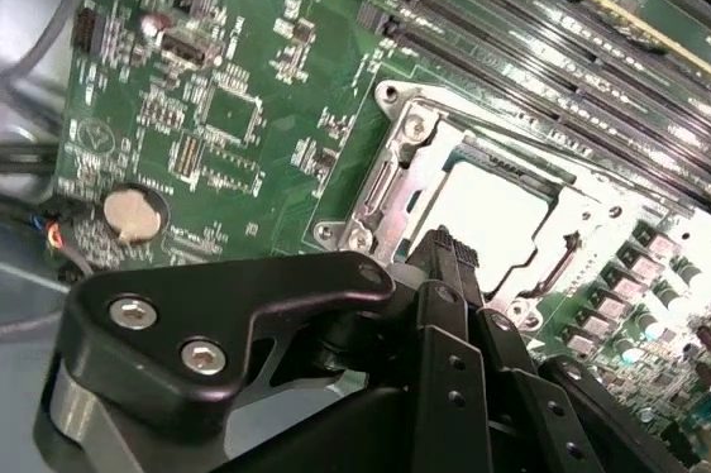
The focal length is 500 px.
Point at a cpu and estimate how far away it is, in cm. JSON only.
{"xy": [496, 206], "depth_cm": 17.8}
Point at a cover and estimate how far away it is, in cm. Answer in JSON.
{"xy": [395, 177], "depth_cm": 17.4}
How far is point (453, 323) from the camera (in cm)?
11.4
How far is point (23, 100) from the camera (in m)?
0.179
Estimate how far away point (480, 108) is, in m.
0.167
